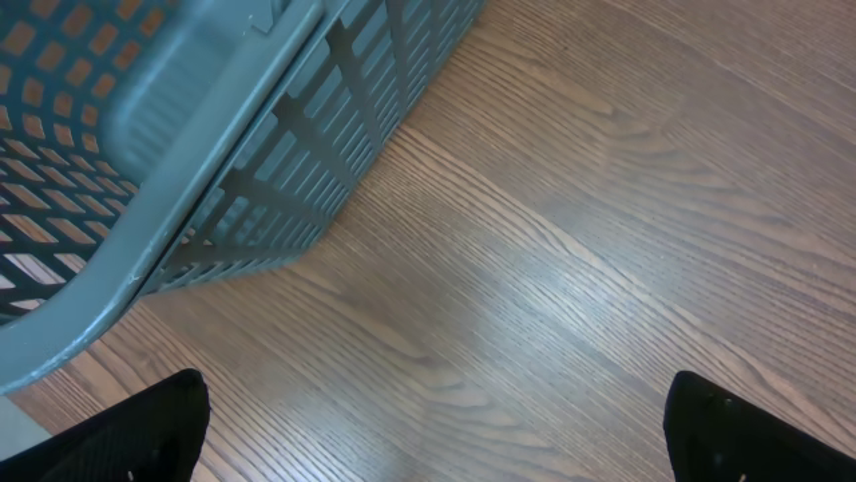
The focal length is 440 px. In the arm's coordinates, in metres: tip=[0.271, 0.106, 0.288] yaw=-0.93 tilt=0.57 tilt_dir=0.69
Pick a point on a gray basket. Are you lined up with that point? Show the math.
Gray basket: pixel (242, 189)
Where the gripper would land: (438, 318)
Error right in the image ≈ -0.082 m
Error up in the image ≈ 0.065 m
Image right, in the arm's axes = (cos(yaw), sin(yaw)) = (cos(-0.93), sin(-0.93)) = (0.598, -0.802)
Image up, in the arm's axes = (-sin(yaw), cos(yaw)) = (0.802, 0.598)
Move = error right · image right + error up · image up = -0.082 · (0.598, -0.802) + 0.065 · (0.802, 0.598) = (0.003, 0.105) m
Target = tip + move = (0.271, 0.106) + (0.003, 0.105) = (0.274, 0.211) m
Length of the move = √(0.003² + 0.105²) = 0.105 m
Lined up (within 0.02 m)? 0.105 ≥ 0.02, so no
